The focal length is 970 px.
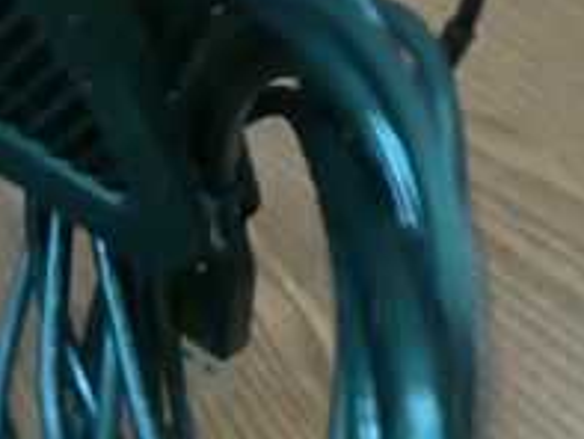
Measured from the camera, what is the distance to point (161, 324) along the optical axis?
0.185 metres

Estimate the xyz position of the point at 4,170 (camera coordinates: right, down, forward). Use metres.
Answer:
(-0.047, -0.008, 0.169)

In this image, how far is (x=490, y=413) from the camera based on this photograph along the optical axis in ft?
1.042

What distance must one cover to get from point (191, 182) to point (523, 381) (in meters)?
0.196

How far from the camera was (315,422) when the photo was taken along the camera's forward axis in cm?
32.7

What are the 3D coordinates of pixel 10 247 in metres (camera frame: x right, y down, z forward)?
(-0.112, 0.011, 0.407)

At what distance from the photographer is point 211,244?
0.558 feet

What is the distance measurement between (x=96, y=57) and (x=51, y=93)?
1.6cm

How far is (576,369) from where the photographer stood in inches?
12.71

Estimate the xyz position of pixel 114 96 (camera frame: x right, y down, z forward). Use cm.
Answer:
(-2.6, -1.9, 15.1)

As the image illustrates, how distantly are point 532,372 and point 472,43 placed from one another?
187mm

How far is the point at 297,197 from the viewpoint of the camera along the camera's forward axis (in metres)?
0.403

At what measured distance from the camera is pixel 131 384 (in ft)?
0.590

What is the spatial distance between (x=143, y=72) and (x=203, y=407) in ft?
0.677

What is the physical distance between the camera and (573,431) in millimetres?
307

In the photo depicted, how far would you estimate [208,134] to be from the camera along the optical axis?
16.4 centimetres
